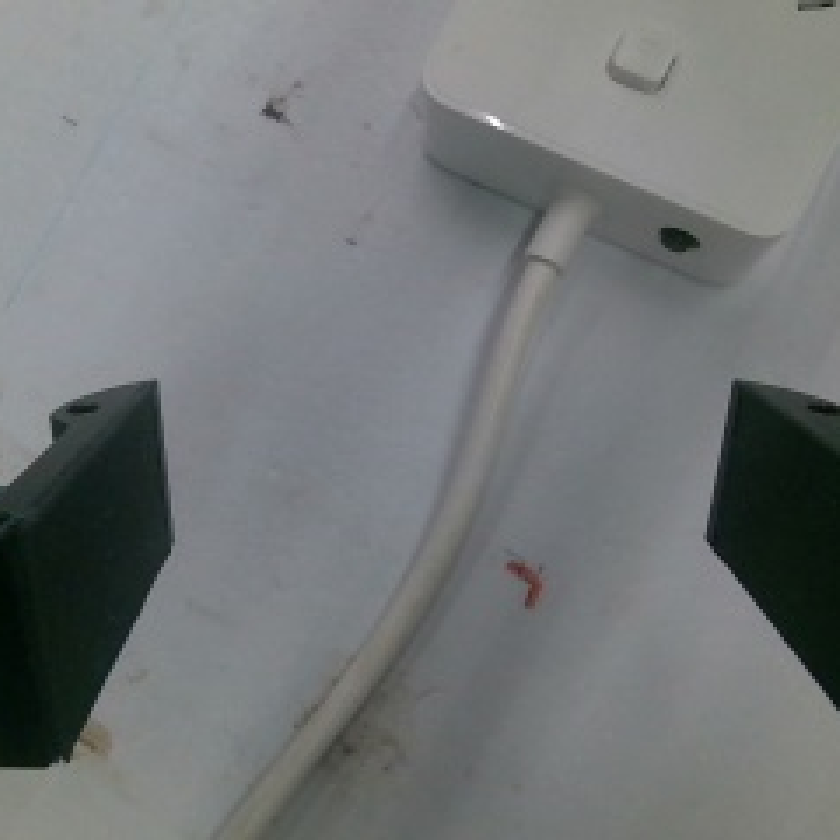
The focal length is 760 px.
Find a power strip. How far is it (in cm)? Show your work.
Location: (670, 106)
Opposite edges: (428, 141), (838, 141)
Size in the image = 838 - 428 = 410 px
Real size ≈ 8.7 cm
Depth = focal length * real size / size in the image = 760 * 8.7 / 410 = 16.1 cm
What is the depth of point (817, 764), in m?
0.162
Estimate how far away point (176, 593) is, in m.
0.184
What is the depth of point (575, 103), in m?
0.161
